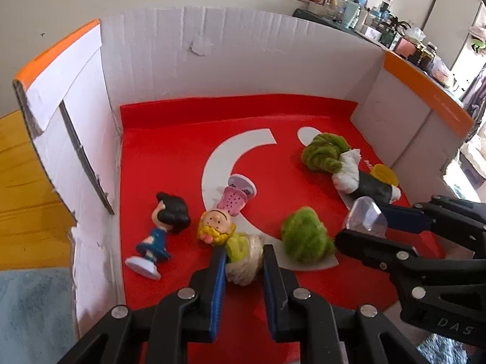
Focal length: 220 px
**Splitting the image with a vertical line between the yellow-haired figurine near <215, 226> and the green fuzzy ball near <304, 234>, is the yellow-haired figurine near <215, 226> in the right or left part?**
left

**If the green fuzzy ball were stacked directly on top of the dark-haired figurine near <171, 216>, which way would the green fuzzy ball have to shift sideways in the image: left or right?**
left

